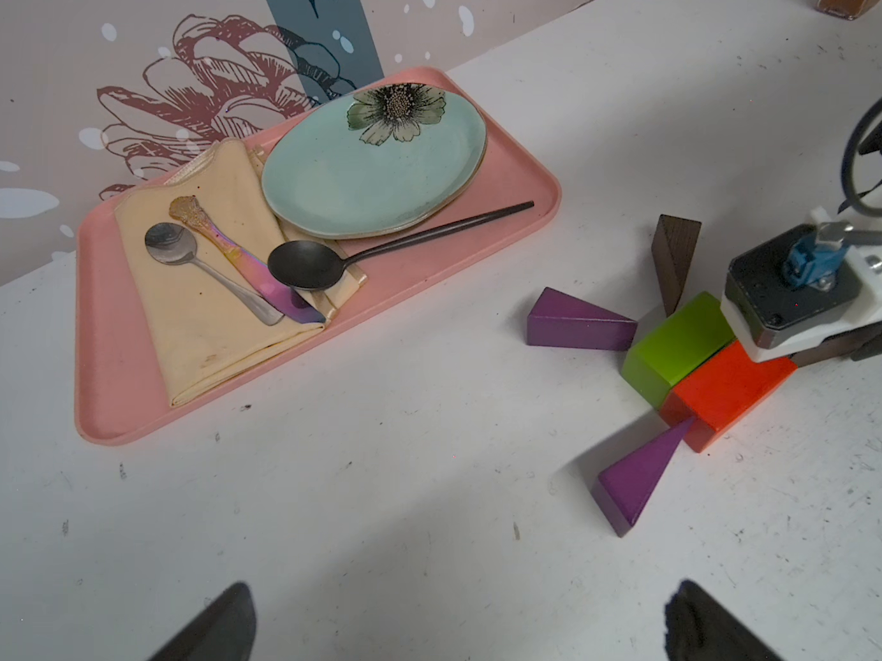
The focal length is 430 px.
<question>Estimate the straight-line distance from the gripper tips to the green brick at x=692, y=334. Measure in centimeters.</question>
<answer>20 centimeters.</answer>
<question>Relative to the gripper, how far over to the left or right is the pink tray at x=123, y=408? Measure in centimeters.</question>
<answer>Left: 23 centimeters.</answer>
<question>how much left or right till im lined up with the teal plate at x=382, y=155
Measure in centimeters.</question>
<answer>Left: 7 centimeters.</answer>
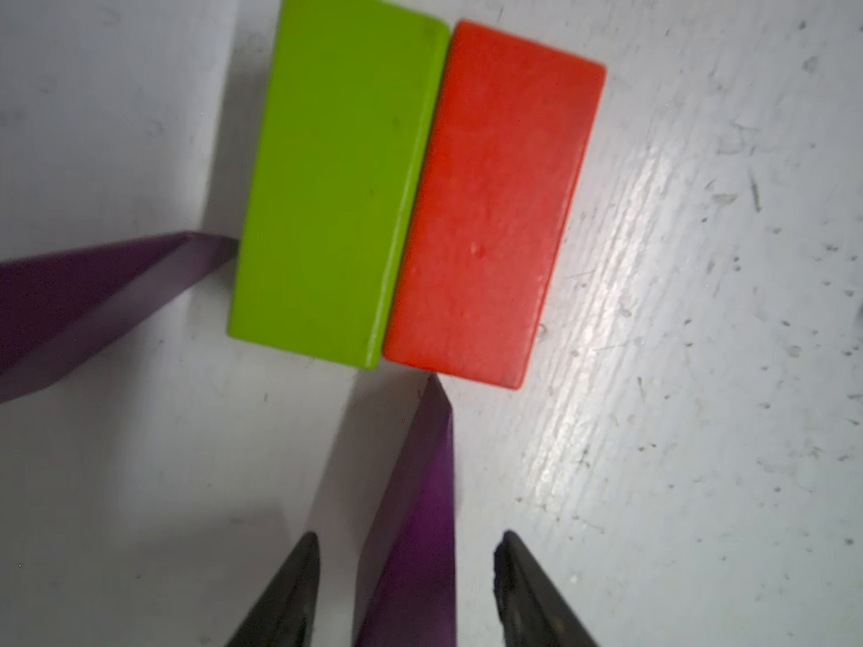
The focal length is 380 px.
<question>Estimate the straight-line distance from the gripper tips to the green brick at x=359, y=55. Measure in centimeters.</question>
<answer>10 centimeters.</answer>
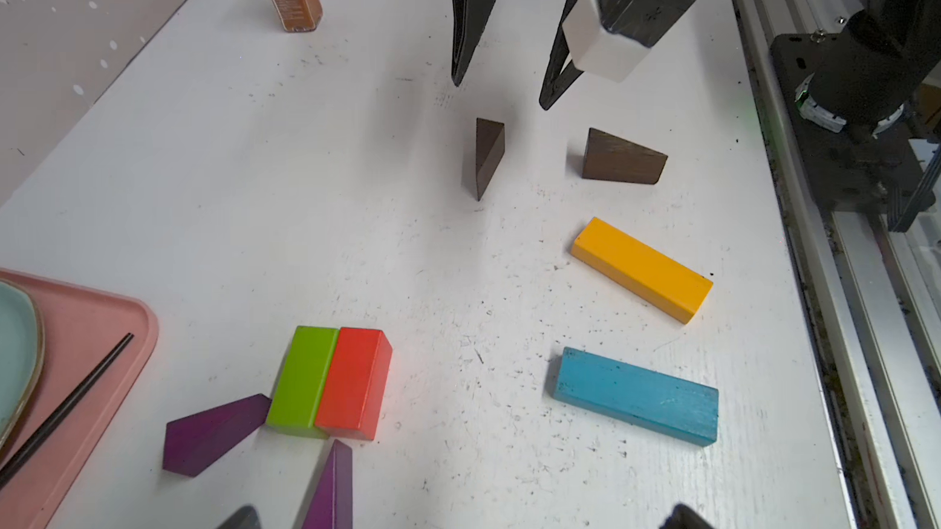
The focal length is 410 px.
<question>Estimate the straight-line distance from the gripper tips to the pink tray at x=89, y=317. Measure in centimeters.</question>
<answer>37 centimeters.</answer>
